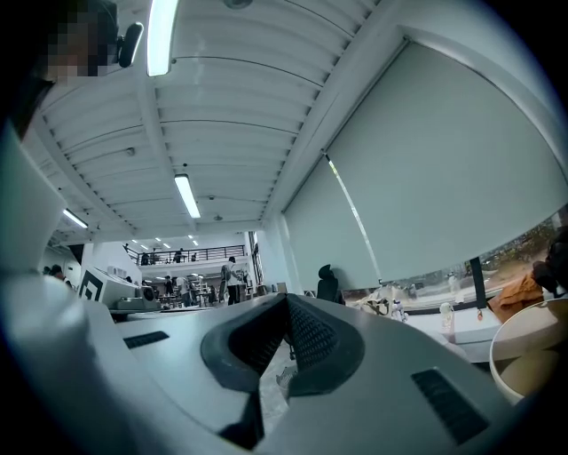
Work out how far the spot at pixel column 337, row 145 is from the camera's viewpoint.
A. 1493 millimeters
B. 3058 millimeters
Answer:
A
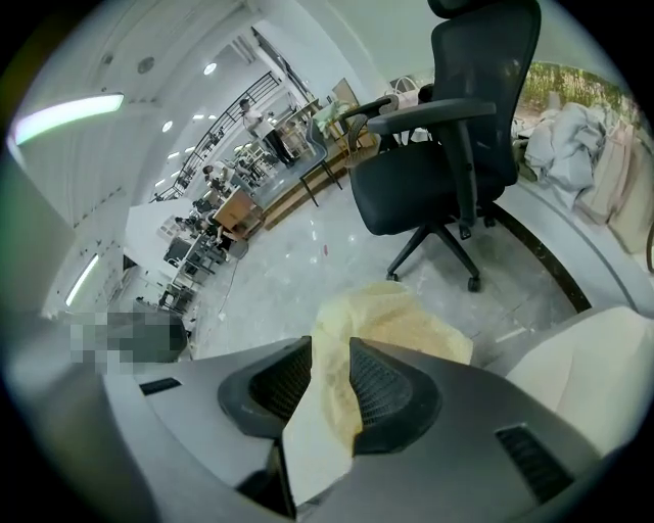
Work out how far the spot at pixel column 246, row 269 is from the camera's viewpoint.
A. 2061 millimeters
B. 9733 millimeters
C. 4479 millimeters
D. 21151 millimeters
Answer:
A
